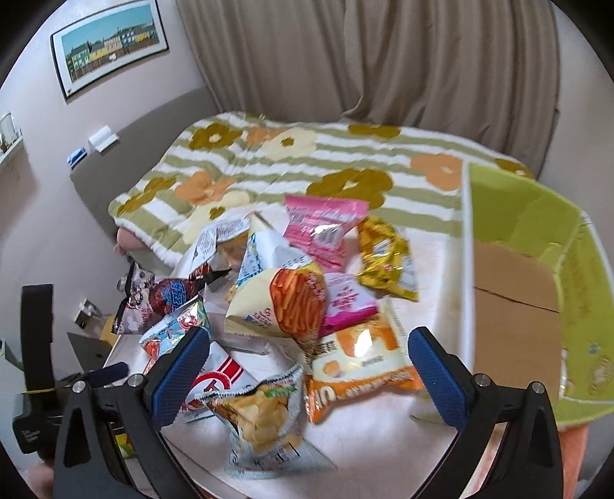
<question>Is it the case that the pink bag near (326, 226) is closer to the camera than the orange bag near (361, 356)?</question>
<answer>No.</answer>
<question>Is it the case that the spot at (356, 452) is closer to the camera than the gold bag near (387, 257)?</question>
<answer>Yes.</answer>
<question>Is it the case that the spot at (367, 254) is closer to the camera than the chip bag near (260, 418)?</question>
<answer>No.</answer>
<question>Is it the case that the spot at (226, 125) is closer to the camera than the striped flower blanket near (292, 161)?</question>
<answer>No.</answer>
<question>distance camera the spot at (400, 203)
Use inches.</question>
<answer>26.9 inches.</answer>
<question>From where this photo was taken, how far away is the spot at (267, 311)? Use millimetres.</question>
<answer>174 millimetres.</answer>
